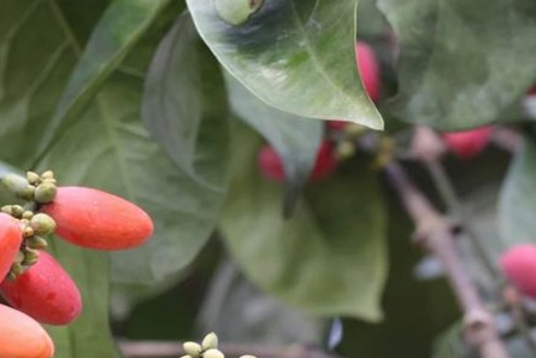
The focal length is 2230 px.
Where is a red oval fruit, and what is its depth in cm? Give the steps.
Position in the image: (98, 219)
Opposite edges: (43, 206), (152, 233)
Apparent size = √((152 - 43)² + (233 - 206)²) = 112 px
Real size ≈ 2.5 cm
Distance from the camera = focal length · real size / apparent size = 2230 · 2.5 / 112 = 49.8 cm
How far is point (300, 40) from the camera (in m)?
0.49
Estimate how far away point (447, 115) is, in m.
0.58
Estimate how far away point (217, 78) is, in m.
0.62
